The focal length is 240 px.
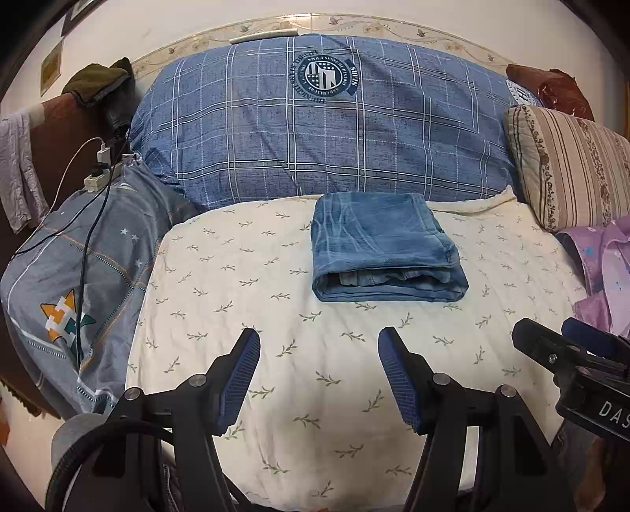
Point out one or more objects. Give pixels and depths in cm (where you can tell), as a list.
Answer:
- striped beige cushion [571, 165]
- large blue checked pillow [323, 130]: 49.1 cm
- cream quilt [276, 307]: 30.3 cm
- grey blanket [74, 275]
- pants [384, 246]: 31.3 cm

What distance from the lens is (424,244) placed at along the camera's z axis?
0.30 metres

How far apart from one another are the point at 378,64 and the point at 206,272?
0.58m

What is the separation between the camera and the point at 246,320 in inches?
11.37

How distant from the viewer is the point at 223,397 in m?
0.07

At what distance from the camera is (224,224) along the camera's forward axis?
0.45m

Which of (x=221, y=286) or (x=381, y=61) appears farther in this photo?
(x=381, y=61)

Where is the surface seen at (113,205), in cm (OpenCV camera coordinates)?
(-44.5, -13.4, 38.5)

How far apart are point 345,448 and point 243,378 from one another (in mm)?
166

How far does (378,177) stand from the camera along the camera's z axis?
52.1 centimetres

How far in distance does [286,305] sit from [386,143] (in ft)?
1.41

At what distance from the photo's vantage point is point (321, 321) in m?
0.29

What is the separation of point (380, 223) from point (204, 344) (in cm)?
29.4

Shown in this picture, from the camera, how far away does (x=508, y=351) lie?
230 millimetres

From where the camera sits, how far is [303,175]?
1.721 ft

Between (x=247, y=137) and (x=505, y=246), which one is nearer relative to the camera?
(x=505, y=246)

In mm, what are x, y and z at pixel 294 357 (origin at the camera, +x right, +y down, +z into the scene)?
(-24, 97, 250)

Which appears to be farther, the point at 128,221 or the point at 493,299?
the point at 128,221
